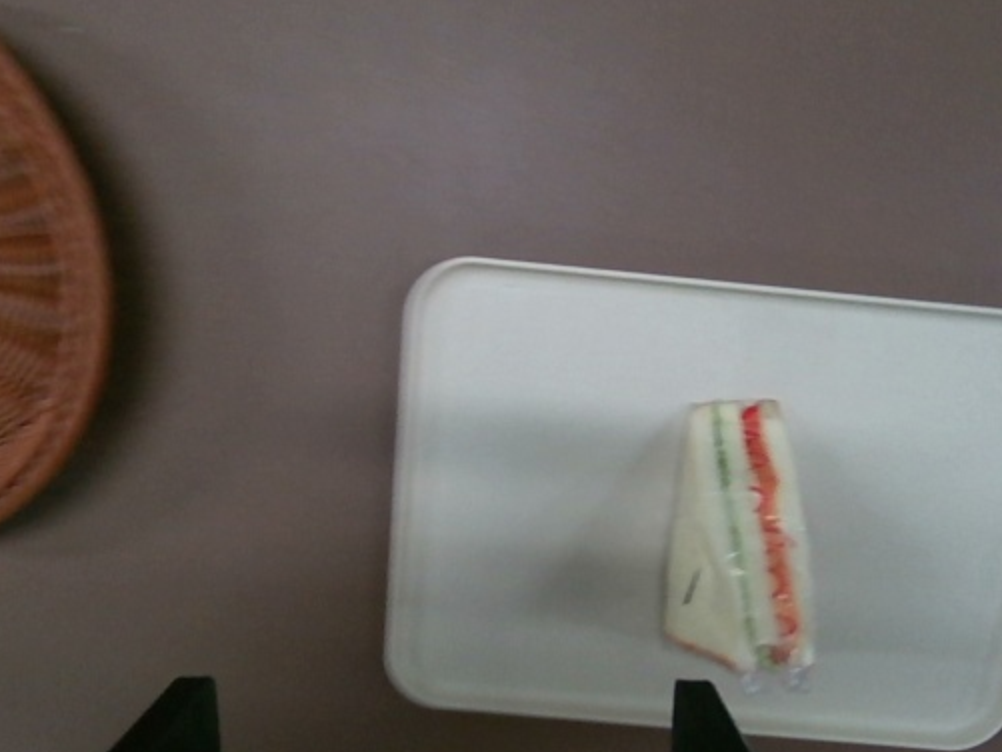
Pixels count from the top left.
If this photo were flipped top-to-bottom, on which side would the sandwich seen at (745, 535) appear, left or right?
Right.

If something struck the sandwich seen at (745, 535) on its right as seen in the photo, would the sandwich seen at (745, 535) move toward the middle or the edge of the frame?
The middle.

